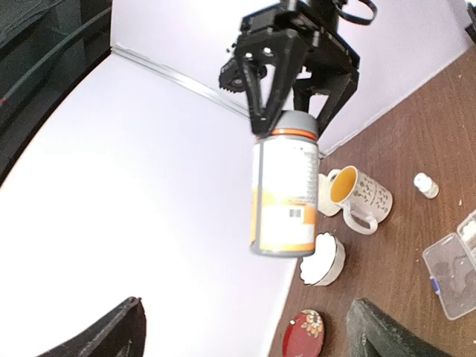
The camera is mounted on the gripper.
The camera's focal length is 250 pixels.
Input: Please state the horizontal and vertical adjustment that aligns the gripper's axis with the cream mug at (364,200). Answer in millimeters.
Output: right by 231 mm, down by 125 mm
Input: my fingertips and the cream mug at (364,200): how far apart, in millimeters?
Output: 430 mm
